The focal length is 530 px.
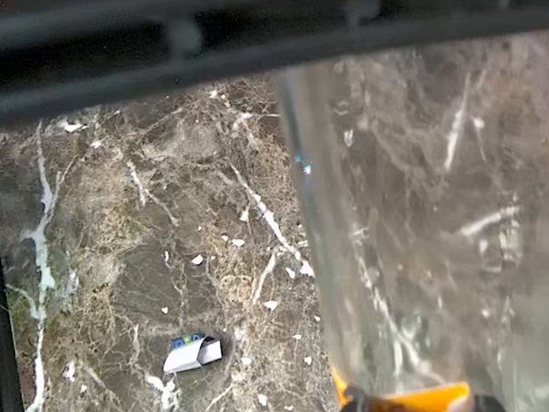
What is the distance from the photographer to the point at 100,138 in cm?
51.3

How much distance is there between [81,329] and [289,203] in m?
0.160

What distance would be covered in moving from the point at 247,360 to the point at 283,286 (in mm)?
47

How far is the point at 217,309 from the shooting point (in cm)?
40.1

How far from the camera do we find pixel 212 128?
0.475 m

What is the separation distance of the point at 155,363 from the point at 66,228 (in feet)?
0.461

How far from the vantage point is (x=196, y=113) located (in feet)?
1.603

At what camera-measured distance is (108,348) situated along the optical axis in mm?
419

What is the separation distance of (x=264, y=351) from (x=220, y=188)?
12.6 centimetres

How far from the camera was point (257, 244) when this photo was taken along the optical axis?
16.21 inches

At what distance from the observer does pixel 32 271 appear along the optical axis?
471 millimetres

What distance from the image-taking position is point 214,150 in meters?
0.464

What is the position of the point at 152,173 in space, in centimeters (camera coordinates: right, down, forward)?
(-9.2, -2.8, 47.6)

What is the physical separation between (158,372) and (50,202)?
0.179m

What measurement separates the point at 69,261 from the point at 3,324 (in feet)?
0.179

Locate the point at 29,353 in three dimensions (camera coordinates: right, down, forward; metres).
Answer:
(-0.157, 0.088, 0.440)

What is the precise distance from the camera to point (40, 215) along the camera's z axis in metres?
0.494

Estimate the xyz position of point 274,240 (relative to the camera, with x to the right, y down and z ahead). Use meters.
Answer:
(0.004, 0.022, 0.408)
